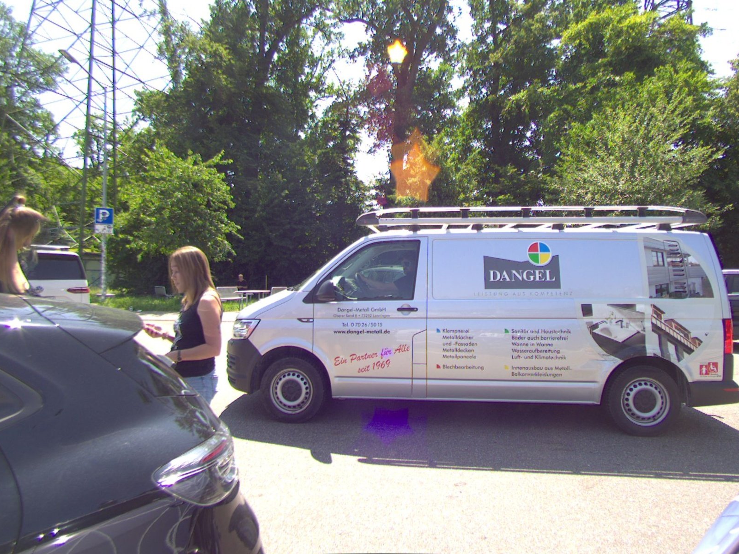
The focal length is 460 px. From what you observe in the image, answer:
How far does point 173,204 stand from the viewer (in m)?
17.7

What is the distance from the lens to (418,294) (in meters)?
4.48

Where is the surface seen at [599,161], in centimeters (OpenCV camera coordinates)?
(898, -433, 1761)

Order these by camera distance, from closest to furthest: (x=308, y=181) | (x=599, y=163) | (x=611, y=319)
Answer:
1. (x=611, y=319)
2. (x=599, y=163)
3. (x=308, y=181)

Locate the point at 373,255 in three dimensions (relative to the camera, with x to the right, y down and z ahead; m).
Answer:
(0.05, -0.27, 6.10)

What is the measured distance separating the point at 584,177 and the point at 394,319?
16.5 meters

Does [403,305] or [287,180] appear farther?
[287,180]

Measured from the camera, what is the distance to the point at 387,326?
4.45 meters

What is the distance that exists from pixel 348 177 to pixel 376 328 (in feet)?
75.5

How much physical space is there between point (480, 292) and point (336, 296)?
140 cm

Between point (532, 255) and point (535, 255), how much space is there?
25mm

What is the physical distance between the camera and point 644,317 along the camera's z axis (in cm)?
423

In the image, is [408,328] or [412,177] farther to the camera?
[412,177]

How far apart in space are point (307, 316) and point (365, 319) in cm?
57

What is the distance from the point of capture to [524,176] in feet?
84.3

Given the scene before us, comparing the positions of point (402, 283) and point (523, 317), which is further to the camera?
point (402, 283)

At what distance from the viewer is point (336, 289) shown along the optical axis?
4.22m

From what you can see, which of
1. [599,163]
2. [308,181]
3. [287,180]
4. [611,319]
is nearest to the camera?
[611,319]

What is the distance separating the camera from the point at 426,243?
4.49 meters

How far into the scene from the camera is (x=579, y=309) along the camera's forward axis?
14.1ft

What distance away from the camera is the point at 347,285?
4.62 meters

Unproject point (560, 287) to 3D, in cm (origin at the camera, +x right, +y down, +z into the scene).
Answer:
(182, 10, 433)

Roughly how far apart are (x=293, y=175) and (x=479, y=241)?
26.7 metres
